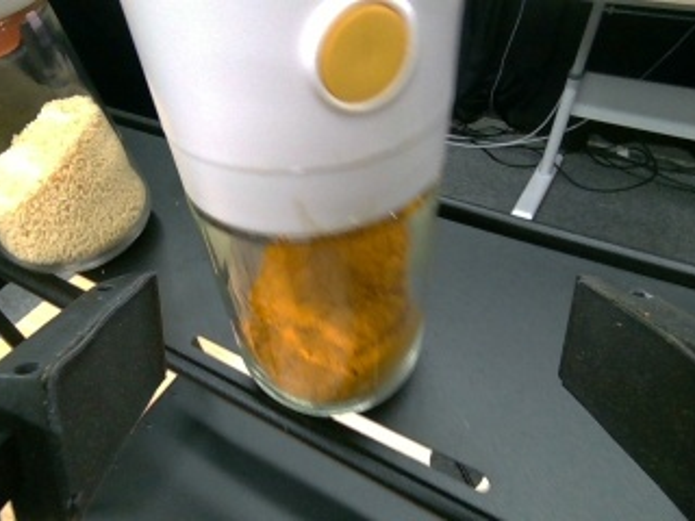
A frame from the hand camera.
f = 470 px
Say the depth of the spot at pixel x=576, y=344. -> Looks like 9 cm.
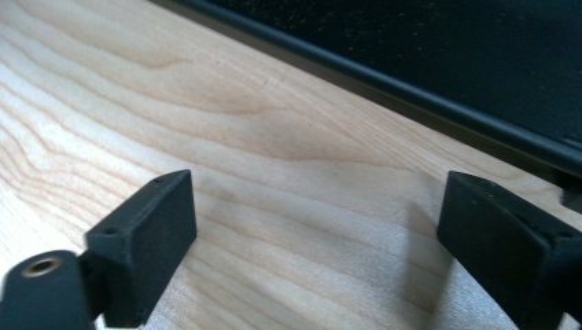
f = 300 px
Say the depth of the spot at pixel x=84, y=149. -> Looks like 14 cm.
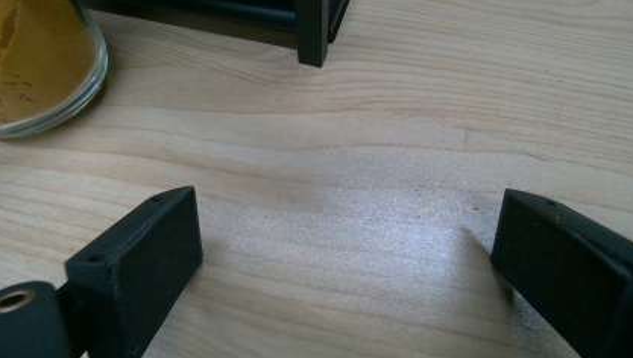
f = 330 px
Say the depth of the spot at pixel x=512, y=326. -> Looks like 12 cm.
